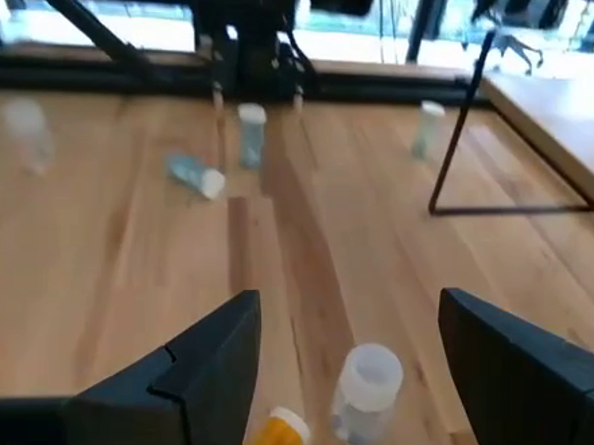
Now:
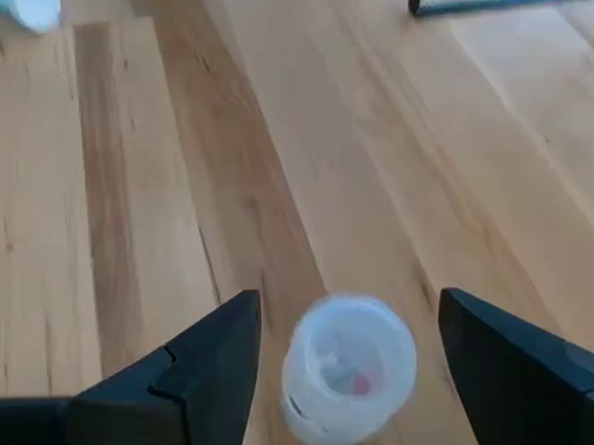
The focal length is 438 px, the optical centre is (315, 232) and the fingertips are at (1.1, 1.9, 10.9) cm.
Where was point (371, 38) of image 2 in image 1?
[401, 226]
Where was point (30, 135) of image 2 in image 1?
[201, 256]
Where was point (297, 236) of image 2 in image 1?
[346, 332]
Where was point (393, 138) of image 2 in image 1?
[410, 286]
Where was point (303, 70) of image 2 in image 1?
[359, 241]
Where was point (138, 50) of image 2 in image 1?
[262, 216]
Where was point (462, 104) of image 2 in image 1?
[455, 270]
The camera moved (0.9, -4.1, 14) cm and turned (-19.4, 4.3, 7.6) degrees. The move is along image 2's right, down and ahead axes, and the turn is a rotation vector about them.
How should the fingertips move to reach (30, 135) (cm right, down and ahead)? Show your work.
Match in image 1: (201, 256)
Lens distortion: small
With the camera's turn undone = (201, 256) rotated by (19.4, -4.3, -7.6) degrees = (155, 122)
Parallax in x = 155 - 30 = 125 px
Pixels from centre = 155 - 315 = -160 px
Depth = (focal length · move right - pixels from centre · move ahead) / parallax = (438 · 0.9 - (-160) · 14) / 125 = (394.2 - (-2240)) / 125 = 2634.2 / 125 = 21.1 cm
Right of the camera ≈ -14.0 cm
Down from the camera ≈ -4.7 cm
Offset = (right, down, depth) - fingertips = (-14.0, -4.7, 21.1) - (1.1, 1.9, 10.9) = (-15.1, -6.6, 10.2) cm
Between the fingers? no
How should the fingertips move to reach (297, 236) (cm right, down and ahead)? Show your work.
Match in image 1: (346, 332)
Lens distortion: small
With the camera's turn undone = (346, 332) rotated by (19.4, -4.3, -7.6) degrees = (315, 179)
Parallax in y = 179 - 236 = -57 px
Pixels from centre = 179 - 232 = -53 px
Depth = (focal length · move down - pixels from centre · move ahead) / parallax = (438 · (-4.1) - (-53) · 14) / (-57) = (-1795.8 - (-742)) / (-57) = -1053.8 / (-57) = 18.5 cm
Right of the camera = (x - centre x) · depth / focal length = (297 - 315) · 18.5 / 438 = -0.8 cm
Down from the camera = (y - centre y) · depth / focal length = (236 - 232) · 18.5 / 438 = 0.2 cm
Offset = (right, down, depth) - fingertips = (-0.8, 0.2, 18.5) - (1.1, 1.9, 10.9) = (-1.9, -1.7, 7.6) cm
Between the fingers? no
